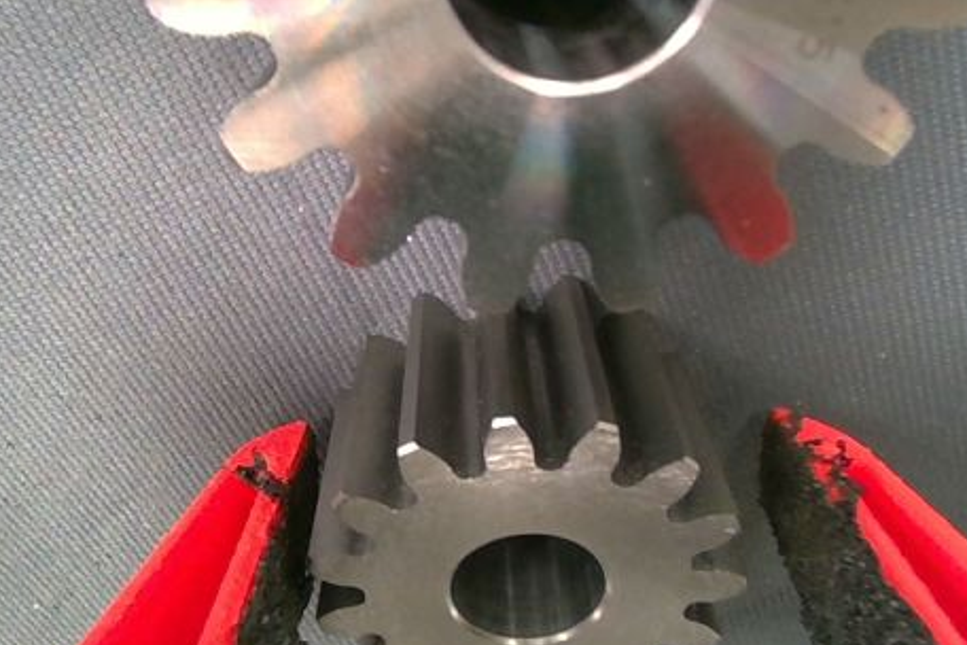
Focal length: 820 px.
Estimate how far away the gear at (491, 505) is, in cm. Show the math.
True size ≈ 3.9 cm
Endpoints: (315, 527), (723, 478)
Size in pixels = √((723 − 315)² + (527 − 478)²) = 411 px
Distance = focal length × true size ÷ size in pixels = 820 × 3.9 ÷ 411 = 7.8 cm
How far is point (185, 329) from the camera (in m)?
0.094
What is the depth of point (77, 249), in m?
0.089
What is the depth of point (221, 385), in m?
0.098
